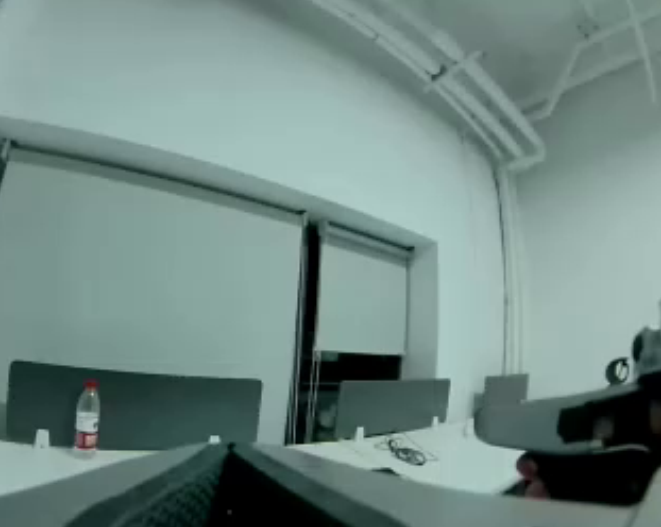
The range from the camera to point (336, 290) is 1.70 meters.
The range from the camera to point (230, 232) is 1.29 meters.
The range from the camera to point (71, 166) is 0.89 meters.
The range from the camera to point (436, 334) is 1.89 meters.
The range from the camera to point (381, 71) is 2.09 meters.
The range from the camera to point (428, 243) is 2.03 meters.
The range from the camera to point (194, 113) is 1.12 meters.
